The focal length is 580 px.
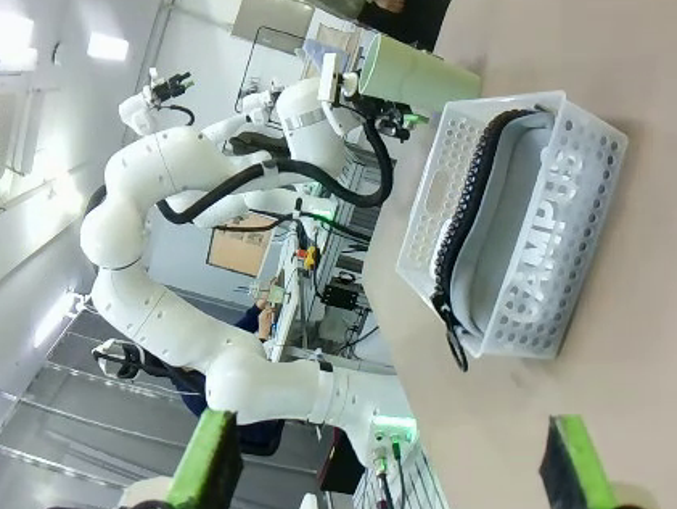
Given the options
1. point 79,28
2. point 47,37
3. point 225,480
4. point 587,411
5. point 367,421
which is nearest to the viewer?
point 225,480

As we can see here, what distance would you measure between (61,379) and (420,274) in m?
3.412

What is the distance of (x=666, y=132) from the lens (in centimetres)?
36.9

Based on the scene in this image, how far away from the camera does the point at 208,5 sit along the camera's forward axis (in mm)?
4558

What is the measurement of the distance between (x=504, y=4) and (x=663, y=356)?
1.959ft

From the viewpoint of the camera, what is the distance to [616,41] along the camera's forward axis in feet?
1.497

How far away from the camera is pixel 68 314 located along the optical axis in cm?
409.9

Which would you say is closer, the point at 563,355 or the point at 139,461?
the point at 563,355

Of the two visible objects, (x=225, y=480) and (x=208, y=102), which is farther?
(x=208, y=102)

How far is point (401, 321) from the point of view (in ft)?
2.787

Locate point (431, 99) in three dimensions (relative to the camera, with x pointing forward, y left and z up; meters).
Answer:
(0.767, -0.126, 0.211)

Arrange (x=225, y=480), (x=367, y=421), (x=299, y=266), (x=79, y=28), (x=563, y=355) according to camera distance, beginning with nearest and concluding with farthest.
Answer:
(x=225, y=480), (x=563, y=355), (x=367, y=421), (x=299, y=266), (x=79, y=28)

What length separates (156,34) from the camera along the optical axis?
4.546m

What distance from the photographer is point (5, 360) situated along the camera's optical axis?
3.241 metres

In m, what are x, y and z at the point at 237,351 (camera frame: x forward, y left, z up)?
(0.967, 0.172, -0.165)

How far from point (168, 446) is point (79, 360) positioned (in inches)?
41.77

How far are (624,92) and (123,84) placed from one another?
4.442 metres

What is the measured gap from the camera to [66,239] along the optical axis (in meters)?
3.949

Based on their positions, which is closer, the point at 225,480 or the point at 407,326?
the point at 225,480

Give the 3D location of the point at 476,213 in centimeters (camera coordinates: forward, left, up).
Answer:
(44.9, -10.9, 3.2)

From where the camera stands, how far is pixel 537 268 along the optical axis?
0.418 metres

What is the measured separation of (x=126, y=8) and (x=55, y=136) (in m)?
1.174

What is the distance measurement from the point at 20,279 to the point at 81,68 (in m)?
1.393
